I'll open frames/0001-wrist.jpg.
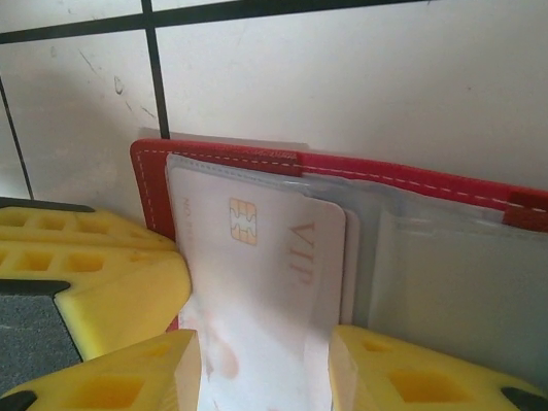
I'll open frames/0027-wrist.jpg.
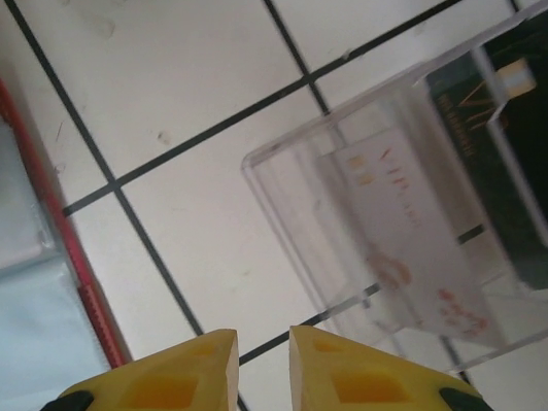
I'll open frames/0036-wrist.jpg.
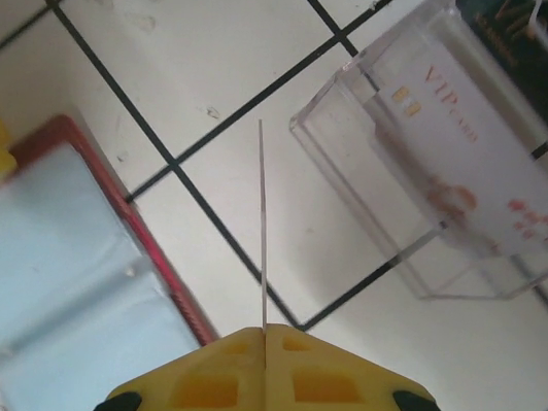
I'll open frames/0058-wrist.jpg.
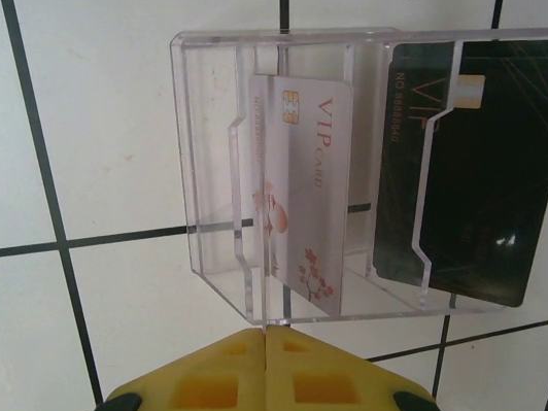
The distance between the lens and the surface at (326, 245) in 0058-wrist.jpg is 147 millimetres.
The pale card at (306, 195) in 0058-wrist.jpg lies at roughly 148 millimetres from the camera.
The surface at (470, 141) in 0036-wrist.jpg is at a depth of 151 millimetres.
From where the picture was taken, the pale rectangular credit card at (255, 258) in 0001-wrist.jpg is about 103 millimetres away.
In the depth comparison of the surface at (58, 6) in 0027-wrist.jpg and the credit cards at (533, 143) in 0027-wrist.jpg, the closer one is the credit cards at (533, 143) in 0027-wrist.jpg.
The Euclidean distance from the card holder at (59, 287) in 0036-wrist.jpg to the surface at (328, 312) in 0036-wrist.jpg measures 129 millimetres.
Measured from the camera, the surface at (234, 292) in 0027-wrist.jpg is 189 millimetres away.
